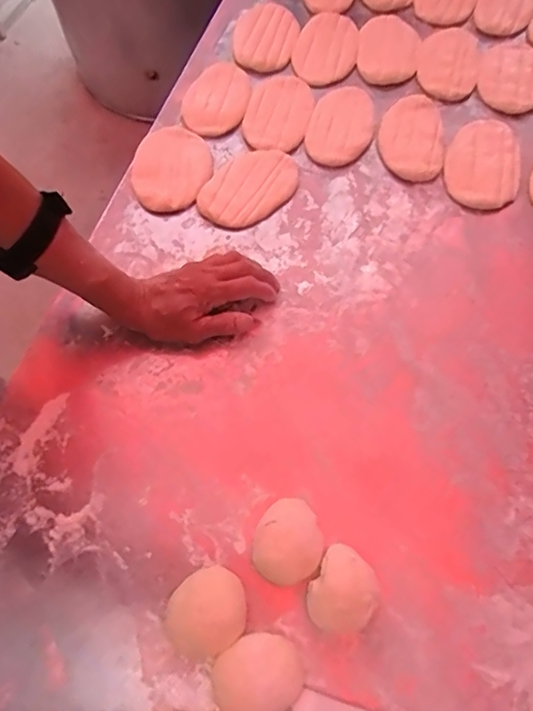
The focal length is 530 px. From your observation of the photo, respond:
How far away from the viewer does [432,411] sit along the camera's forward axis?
1.641 ft

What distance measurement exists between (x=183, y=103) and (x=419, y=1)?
1.308ft

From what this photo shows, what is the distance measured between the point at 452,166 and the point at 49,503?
0.566 m

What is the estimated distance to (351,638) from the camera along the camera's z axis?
16.54 inches

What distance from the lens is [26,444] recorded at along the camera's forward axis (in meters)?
0.484

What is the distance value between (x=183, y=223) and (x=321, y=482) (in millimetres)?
327

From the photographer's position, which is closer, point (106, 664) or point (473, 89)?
point (106, 664)

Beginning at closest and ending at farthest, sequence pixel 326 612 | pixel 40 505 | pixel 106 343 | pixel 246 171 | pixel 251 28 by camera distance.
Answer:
pixel 326 612
pixel 40 505
pixel 106 343
pixel 246 171
pixel 251 28

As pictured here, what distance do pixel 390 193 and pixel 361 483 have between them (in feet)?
1.141

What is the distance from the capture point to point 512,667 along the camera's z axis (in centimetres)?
41.0

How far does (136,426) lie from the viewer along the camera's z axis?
0.496m

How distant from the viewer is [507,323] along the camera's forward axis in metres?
0.543

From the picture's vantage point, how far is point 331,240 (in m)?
0.599

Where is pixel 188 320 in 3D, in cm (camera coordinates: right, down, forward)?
(-7.5, -3.3, 50.7)

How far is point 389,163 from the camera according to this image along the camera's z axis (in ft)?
2.116

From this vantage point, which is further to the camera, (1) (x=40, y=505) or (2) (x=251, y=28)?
(2) (x=251, y=28)

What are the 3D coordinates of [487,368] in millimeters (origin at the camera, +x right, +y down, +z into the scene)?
(217, 13, 520)

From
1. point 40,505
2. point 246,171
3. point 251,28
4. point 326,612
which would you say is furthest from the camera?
point 251,28

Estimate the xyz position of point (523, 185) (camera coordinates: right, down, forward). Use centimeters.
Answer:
(30.8, -20.3, 63.6)

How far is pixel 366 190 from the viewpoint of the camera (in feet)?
2.071

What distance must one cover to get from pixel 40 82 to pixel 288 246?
1921 millimetres

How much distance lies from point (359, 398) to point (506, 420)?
13.9 cm

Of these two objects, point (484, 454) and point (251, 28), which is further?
point (251, 28)
